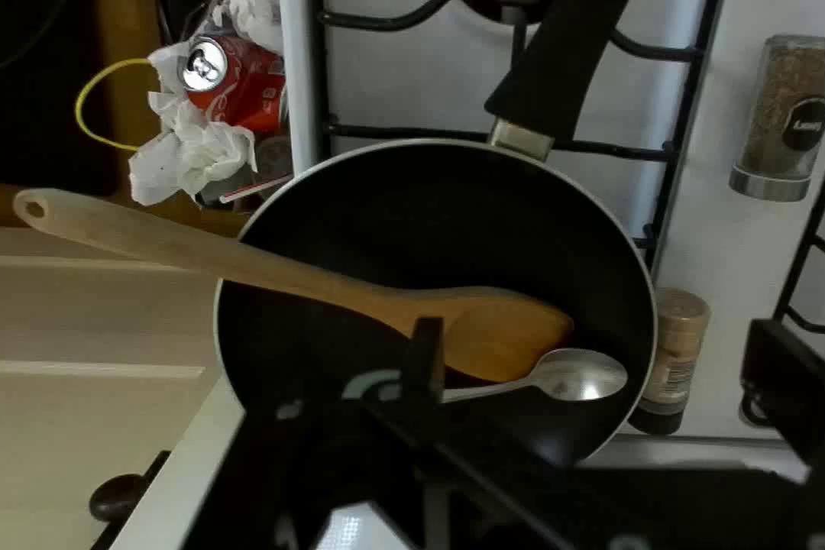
### What width must the gripper clear to close on the round black label seen at (806,123)? Measure in cm. Format: JSON
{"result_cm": 2.2}

### Can you tell me whether the round black label seen at (806,123) or the spice bottle seen at (684,310) is closer to the camera? Format: JSON
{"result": "round black label"}

### Measure the round black label seen at (806,123) to the spice bottle seen at (684,310), straight line. Measure in cm. Format: JSON
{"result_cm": 13.8}

